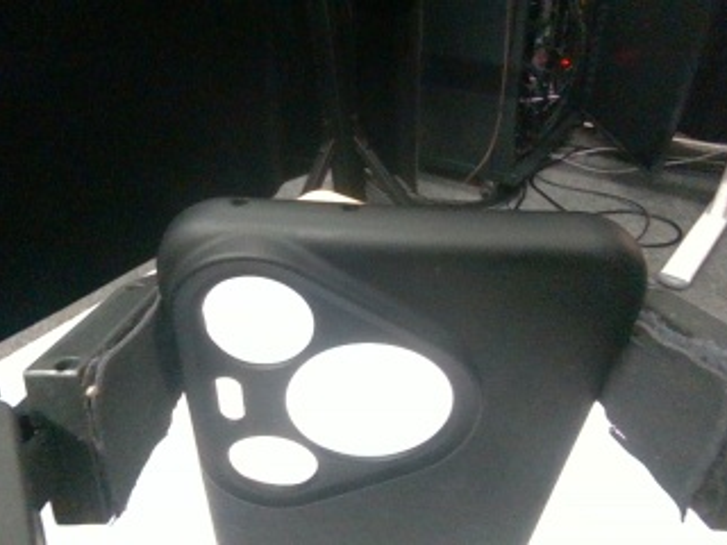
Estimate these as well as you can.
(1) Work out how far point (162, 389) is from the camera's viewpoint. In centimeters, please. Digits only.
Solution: 8.2
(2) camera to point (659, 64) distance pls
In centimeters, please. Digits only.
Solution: 144.6
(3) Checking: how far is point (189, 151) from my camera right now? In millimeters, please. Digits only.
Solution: 1259
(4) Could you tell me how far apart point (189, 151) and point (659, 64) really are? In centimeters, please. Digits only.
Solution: 133.3
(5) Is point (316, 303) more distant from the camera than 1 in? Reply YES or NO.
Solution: YES.
